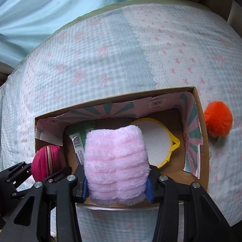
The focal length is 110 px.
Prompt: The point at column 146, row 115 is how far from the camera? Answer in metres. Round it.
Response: 0.23 metres

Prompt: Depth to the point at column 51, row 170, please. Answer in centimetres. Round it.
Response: 14 centimetres

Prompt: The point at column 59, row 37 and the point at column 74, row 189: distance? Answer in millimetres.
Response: 600 millimetres

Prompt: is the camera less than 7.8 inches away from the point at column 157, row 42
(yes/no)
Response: no

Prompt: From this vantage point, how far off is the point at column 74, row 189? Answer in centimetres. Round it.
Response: 6 centimetres

